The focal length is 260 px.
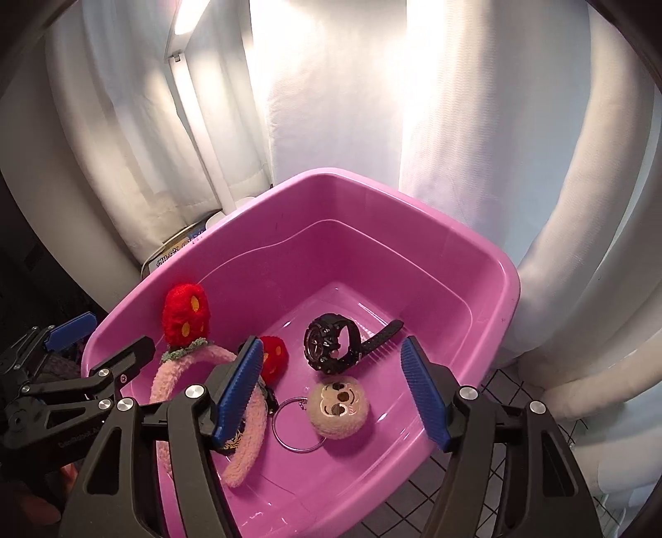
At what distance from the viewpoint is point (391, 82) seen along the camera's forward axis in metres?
0.232

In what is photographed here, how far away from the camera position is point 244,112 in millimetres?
432

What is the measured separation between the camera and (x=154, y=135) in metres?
0.341

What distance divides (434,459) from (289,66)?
48.7cm

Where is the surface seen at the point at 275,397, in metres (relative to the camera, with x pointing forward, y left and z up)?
(0.300, 0.071, -0.151)

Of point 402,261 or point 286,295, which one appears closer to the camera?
point 402,261

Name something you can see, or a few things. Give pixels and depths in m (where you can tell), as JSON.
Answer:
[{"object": "metal key ring", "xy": [296, 426]}, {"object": "pink tub", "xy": [455, 264], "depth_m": 0.210}, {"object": "black wristwatch", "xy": [331, 345], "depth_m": 0.260}, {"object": "round plush sloth-face charm", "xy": [336, 407], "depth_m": 0.246}]

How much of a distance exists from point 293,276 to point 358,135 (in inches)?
8.24

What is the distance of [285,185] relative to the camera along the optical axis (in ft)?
0.846

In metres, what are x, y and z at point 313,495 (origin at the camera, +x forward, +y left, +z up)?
(0.219, 0.021, -0.252)

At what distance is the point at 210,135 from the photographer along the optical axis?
39.2cm

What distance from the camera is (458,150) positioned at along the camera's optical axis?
0.161 meters

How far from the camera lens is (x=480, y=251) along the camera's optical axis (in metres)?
0.181

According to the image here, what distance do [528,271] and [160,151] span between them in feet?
1.982

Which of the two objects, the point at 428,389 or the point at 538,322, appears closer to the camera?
the point at 428,389

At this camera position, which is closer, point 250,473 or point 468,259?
point 468,259

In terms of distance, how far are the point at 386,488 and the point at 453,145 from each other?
230 millimetres

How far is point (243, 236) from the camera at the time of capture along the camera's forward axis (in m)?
0.252
